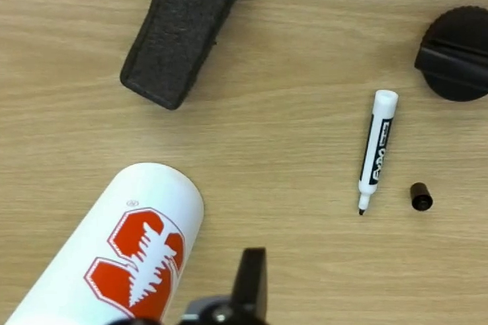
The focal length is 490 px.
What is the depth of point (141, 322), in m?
0.109
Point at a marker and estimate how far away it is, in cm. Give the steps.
Position in the image: (377, 144)
Endpoints: (365, 211), (387, 90)
Span in pixels = sqrt((387 - 365)^2 + (211 - 90)^2) = 123 px
True span ≈ 11.1 cm
Depth = focal length * true span / span in pixels = 490 * 11.1 / 123 = 44.2 cm
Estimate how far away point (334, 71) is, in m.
0.388
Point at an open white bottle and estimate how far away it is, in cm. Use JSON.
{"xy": [75, 284], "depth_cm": 30.1}
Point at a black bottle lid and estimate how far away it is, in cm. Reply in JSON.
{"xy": [467, 55], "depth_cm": 33.4}
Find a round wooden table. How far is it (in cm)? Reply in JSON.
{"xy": [287, 125], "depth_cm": 41.4}
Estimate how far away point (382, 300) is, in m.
0.517
